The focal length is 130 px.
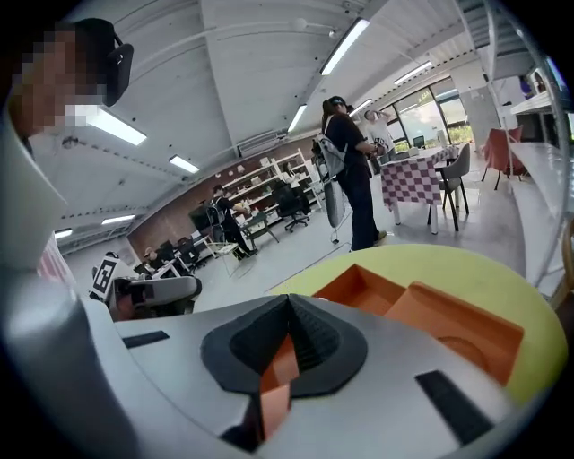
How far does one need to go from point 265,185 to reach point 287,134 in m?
1.971

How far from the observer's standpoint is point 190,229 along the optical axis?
4.482 m

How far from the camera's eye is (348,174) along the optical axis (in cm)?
103.7

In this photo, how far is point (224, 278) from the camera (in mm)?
2463

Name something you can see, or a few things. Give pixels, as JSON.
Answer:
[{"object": "box", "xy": [363, 288]}, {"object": "checkered table", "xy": [417, 175]}]

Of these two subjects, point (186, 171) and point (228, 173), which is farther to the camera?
point (228, 173)

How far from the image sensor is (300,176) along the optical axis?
4.702 metres

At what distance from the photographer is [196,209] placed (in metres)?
4.203

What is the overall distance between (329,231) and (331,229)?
59mm

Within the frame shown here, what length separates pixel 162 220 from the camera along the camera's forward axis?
165.48 inches

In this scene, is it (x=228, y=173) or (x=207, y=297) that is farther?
(x=228, y=173)

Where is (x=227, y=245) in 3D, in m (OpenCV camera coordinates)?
(-1.182, 0.314, 2.494)

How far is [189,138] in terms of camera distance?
7.458ft

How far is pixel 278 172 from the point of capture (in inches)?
172.36

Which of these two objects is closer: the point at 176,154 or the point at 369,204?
the point at 369,204

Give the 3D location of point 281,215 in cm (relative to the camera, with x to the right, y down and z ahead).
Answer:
(-16.6, -31.4, 314.2)

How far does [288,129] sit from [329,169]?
3598 mm

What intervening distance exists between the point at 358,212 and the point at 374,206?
153.7 cm
